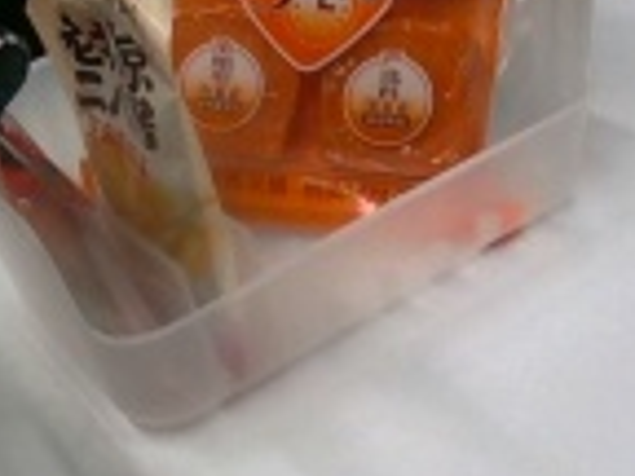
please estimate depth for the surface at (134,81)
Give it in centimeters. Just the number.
29.1
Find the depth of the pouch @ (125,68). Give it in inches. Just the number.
11.4
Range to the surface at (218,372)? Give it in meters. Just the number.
0.324
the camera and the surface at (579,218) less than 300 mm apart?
no
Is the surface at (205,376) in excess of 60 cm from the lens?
no
